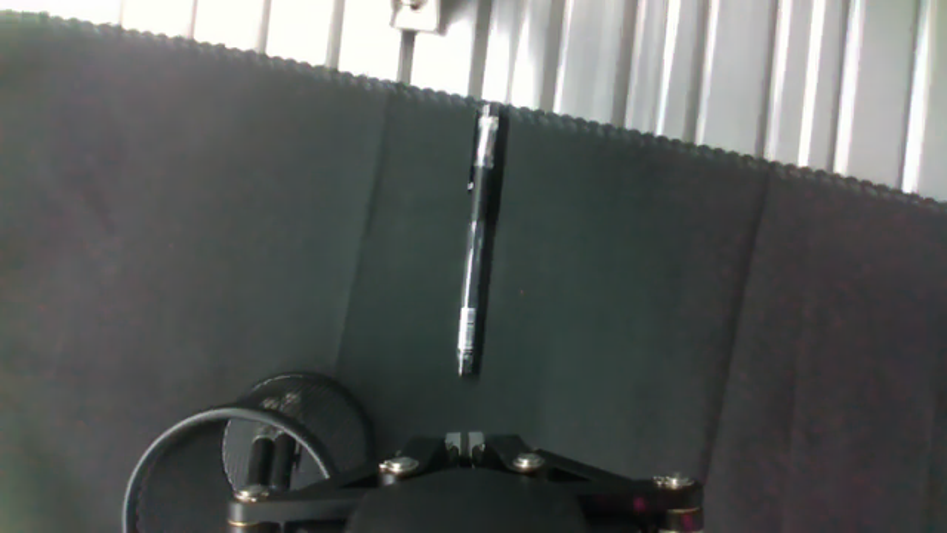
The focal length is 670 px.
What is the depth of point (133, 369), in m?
0.362
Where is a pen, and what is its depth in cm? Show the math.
Pixel: (474, 243)
Edge pixels: (464, 375), (488, 104)
Size in pixels = √((488 - 464)² + (375 - 104)²) = 272 px
Physical size ≈ 14.9 cm
Distance = focal length × physical size / size in pixels = 670 × 14.9 / 272 = 36.7 cm
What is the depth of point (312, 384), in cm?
35.2
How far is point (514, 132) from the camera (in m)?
0.367
